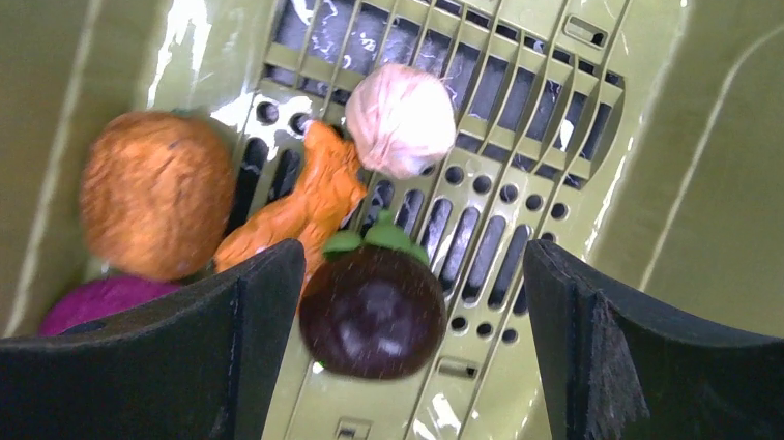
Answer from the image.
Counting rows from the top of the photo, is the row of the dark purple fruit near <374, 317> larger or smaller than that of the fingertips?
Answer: larger
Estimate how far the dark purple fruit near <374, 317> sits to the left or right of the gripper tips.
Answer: left 1.7 cm
